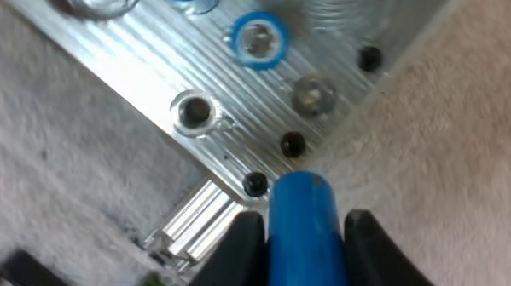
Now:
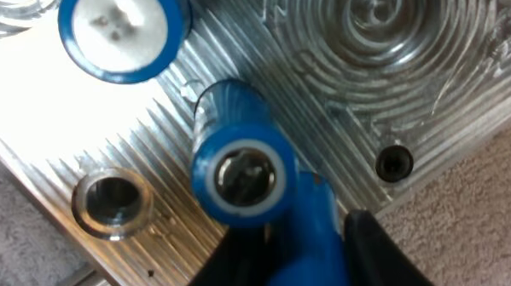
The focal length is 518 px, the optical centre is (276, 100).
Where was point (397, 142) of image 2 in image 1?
[368, 44]
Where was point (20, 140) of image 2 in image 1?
[133, 83]
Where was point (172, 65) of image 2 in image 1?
[213, 20]
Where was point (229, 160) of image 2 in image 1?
[248, 36]
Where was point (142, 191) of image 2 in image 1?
[211, 104]
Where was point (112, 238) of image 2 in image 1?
[197, 137]
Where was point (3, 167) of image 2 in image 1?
[125, 103]
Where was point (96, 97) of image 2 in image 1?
[172, 49]
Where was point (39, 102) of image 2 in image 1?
[140, 58]
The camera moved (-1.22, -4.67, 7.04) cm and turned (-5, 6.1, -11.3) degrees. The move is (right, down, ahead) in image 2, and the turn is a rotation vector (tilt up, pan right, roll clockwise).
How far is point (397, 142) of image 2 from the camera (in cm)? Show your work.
Same point in image 1: (368, 44)
Lens distortion: small
Without the rotation = (368, 44) rotated by (5, -6.1, 11.3) degrees = (327, 13)
Parallax in y = 13 − 142 = -129 px
Pixels from centre = 13 − 100 = -87 px
Depth = (focal length × move down − pixels from centre × move ahead) ÷ parallax = (518 × (-4.67) − (-87) × 7.04) ÷ (-129) = (-2419.06 − (-612.48)) ÷ (-129) = -1806.58 ÷ (-129) = 14.0 cm
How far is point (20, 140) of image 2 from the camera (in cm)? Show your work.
Same point in image 1: (133, 83)
Lens distortion: small
Without the rotation = (133, 83) rotated by (5, -6.1, 11.3) degrees = (81, 2)
Parallax in y = 2 − 140 = -138 px
Pixels from centre = 2 − 100 = -98 px
Depth = (focal length × move down − pixels from centre × move ahead) ÷ parallax = (518 × (-4.67) − (-98) × 7.04) ÷ (-138) = (-2419.06 − (-689.92)) ÷ (-138) = -1729.14 ÷ (-138) = 12.5 cm
